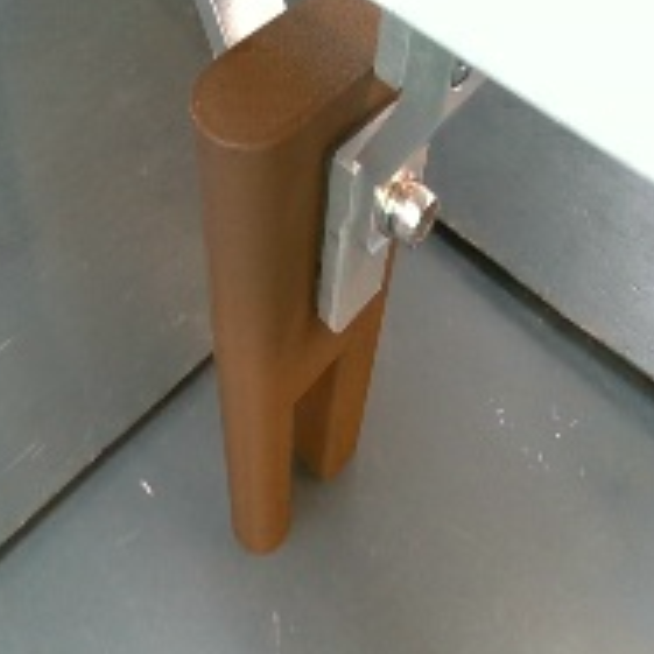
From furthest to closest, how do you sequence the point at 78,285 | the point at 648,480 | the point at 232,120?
the point at 648,480, the point at 78,285, the point at 232,120

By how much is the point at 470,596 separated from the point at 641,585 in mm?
67

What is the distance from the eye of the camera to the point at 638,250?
26.4 cm

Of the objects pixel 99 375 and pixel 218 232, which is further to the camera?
pixel 99 375

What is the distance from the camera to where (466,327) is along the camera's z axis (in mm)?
283

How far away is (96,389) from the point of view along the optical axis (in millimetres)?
226

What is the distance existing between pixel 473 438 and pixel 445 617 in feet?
0.210

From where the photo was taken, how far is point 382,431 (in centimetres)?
25.0

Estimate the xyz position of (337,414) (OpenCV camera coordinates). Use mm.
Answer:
(4, 25, 207)

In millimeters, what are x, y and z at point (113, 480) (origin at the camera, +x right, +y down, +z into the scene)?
(-93, 51, 229)

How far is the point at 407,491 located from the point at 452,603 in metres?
0.038

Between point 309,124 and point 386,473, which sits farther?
point 386,473

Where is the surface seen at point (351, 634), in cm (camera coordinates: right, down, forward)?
(0.9, 8.7, 20.4)

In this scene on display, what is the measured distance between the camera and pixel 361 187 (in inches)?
5.20

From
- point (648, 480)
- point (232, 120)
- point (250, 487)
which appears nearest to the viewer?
point (232, 120)

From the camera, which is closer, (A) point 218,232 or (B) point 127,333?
(A) point 218,232

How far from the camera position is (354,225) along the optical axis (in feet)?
0.455

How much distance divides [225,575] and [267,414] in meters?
0.075

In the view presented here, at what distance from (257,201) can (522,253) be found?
0.198 meters

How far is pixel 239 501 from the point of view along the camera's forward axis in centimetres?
19.8

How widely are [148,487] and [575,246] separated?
0.217m

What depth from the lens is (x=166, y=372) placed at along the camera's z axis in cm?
24.4

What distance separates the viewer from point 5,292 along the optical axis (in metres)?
0.206
